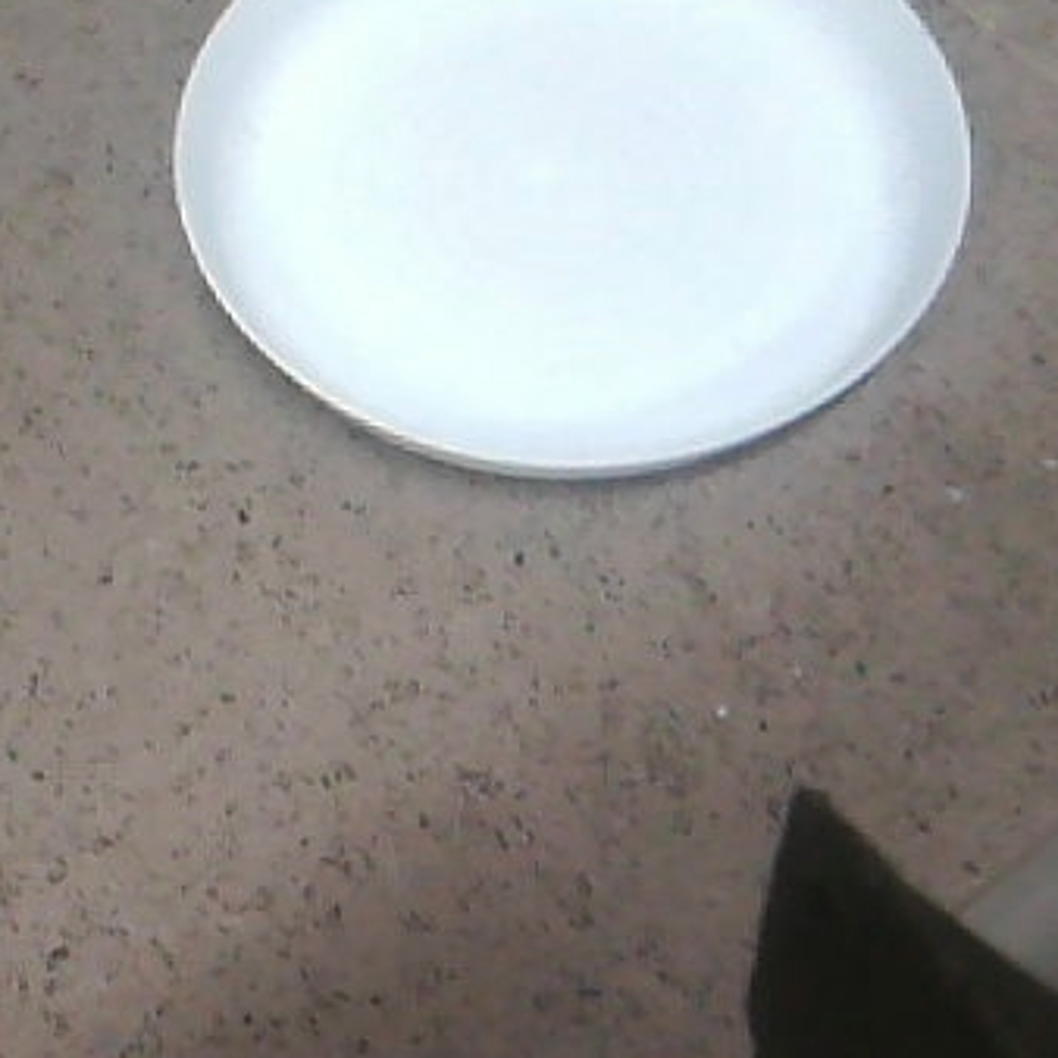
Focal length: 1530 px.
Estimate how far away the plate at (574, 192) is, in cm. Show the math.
Actual span ≈ 18.0 cm
Opposite edges: (176, 192), (968, 192)
Apparent span = 968 - 176 = 792 px
Depth = focal length * actual span / apparent span = 1530 * 18.0 / 792 = 34.8 cm
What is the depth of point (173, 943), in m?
0.298
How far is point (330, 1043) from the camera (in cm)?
28.9
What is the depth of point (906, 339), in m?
0.355
